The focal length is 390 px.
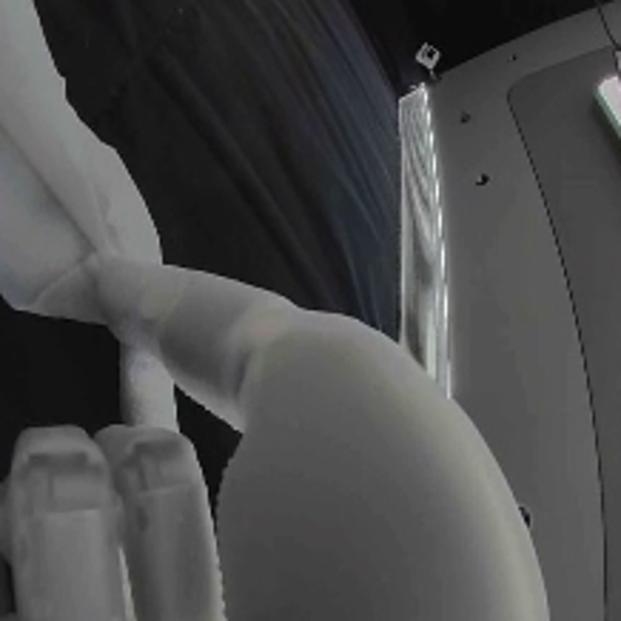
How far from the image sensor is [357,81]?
6.758ft

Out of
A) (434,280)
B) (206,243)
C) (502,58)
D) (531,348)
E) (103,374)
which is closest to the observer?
(103,374)

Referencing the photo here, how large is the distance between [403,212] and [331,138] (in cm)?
81.7

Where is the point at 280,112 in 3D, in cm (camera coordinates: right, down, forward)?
(-8.1, -52.5, 123.1)

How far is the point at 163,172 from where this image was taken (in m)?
0.743

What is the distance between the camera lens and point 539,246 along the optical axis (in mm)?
1621

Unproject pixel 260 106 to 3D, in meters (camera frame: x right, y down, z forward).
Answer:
(-0.134, -0.503, 1.133)

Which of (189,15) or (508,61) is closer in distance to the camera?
(189,15)

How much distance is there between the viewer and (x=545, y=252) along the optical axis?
158.7 centimetres

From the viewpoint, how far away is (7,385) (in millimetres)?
380

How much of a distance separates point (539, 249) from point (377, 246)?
74.2cm

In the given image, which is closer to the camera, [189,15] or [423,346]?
[189,15]

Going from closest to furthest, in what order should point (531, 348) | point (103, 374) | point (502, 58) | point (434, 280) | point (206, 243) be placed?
point (103, 374)
point (206, 243)
point (531, 348)
point (434, 280)
point (502, 58)

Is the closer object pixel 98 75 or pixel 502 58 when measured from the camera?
pixel 98 75

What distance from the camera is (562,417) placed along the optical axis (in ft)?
4.040

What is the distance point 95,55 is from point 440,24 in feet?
8.404

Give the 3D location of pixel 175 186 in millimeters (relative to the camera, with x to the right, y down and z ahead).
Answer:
(-275, -216, 766)

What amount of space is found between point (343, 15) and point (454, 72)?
0.969 metres

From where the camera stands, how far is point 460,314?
67.65 inches

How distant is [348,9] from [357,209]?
137.7 cm

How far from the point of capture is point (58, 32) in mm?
557

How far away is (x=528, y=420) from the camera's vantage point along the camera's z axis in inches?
51.57

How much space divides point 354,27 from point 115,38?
6.680ft
